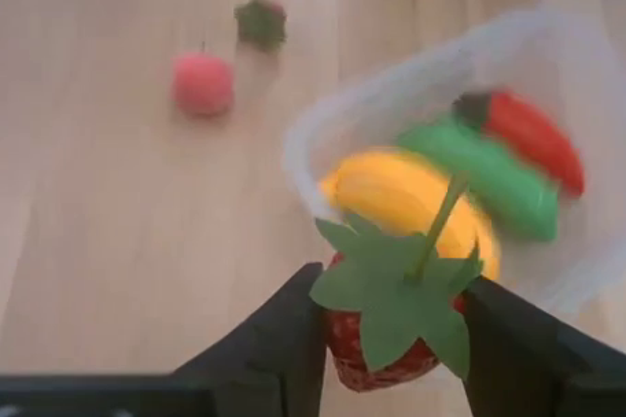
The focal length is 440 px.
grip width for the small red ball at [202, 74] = 0.028 meters
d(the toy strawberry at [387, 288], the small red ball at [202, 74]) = 0.164 meters
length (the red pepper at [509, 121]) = 0.074 meters
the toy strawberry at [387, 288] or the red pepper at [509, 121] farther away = the red pepper
